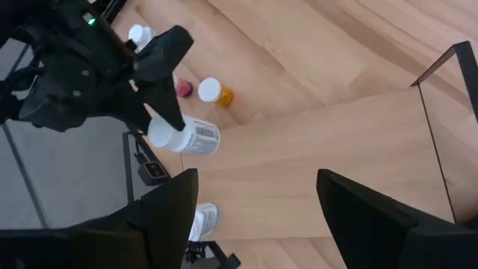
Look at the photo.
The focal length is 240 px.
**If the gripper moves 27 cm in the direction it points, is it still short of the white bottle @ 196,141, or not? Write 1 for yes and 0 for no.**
0

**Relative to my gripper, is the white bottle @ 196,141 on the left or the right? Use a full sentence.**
To grasp the white bottle @ 196,141, the jaws have to slide left.

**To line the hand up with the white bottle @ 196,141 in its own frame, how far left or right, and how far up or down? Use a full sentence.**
To line the gripper up with the white bottle @ 196,141 in its own frame, it should move 6.3 cm left and 6.0 cm down.

